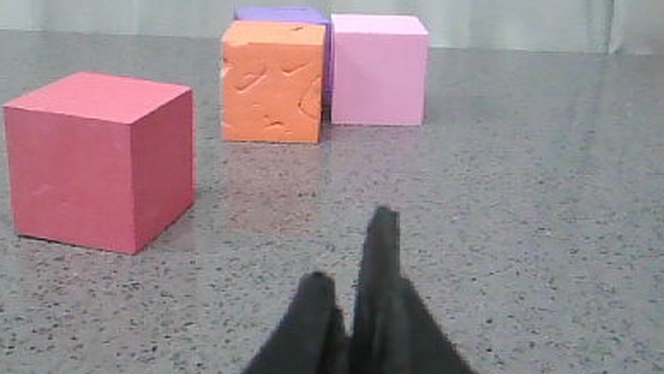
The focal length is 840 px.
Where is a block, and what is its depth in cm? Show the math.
Position in the image: (98, 143)
Edges: (9, 162), (193, 162)
Apparent span = 193 - 9 = 184 px
Physical span ≈ 8.0 cm
Distance = focal length × physical span / apparent span = 840 × 8.0 / 184 = 36.5 cm
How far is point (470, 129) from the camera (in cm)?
55.3
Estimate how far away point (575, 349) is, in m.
0.31
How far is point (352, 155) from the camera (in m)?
0.50
